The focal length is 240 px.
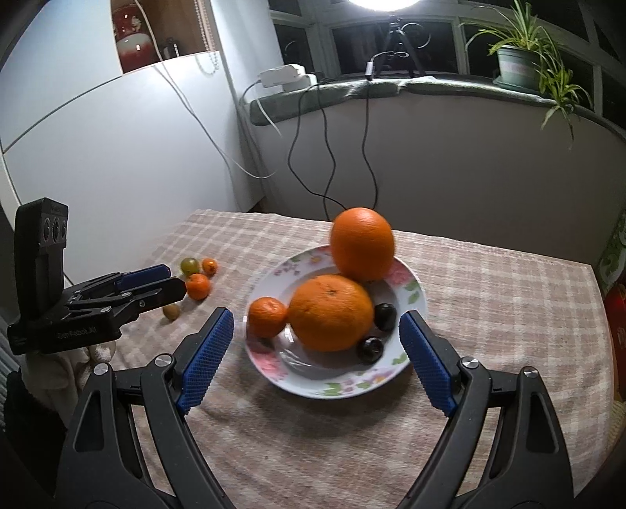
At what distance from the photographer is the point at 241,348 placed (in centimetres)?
24.2

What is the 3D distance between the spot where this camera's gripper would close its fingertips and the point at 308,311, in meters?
0.062

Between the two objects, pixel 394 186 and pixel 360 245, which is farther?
pixel 394 186

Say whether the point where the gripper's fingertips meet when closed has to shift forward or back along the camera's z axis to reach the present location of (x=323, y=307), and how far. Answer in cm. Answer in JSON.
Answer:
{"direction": "forward", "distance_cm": 5.8}

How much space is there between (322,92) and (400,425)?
0.621 m

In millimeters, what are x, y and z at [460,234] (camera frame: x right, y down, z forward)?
(398, -36, 571)

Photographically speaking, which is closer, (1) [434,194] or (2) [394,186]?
(1) [434,194]

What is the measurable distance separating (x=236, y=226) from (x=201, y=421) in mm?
341

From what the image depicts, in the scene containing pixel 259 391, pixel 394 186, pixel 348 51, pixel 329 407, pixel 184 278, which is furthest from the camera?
pixel 348 51

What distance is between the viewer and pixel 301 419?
171 mm

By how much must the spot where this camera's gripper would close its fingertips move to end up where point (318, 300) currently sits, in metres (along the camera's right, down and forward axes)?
(0.002, 0.006, 0.063)

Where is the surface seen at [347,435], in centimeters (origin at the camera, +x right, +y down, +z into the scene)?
(2.7, 15.5, 15.3)

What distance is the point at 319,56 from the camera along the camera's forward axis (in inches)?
40.15

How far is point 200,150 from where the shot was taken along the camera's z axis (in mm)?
546

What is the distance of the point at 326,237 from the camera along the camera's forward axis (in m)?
0.363

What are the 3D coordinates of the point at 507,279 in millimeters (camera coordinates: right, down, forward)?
(237, 40, 225)

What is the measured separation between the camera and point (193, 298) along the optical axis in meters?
0.306

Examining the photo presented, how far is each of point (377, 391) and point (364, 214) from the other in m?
0.163

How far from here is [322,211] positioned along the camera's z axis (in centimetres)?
72.0

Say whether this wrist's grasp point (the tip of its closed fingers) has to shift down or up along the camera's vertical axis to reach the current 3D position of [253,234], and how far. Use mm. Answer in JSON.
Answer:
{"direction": "up", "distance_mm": 59}

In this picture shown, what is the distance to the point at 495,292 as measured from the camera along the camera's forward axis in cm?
21.9

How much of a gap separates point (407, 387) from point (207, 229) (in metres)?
0.440

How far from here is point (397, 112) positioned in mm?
450

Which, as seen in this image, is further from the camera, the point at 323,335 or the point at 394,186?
the point at 394,186

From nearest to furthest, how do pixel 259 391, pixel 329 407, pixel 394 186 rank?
pixel 329 407
pixel 259 391
pixel 394 186

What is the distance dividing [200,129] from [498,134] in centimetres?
71.9

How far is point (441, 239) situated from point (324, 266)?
171 millimetres
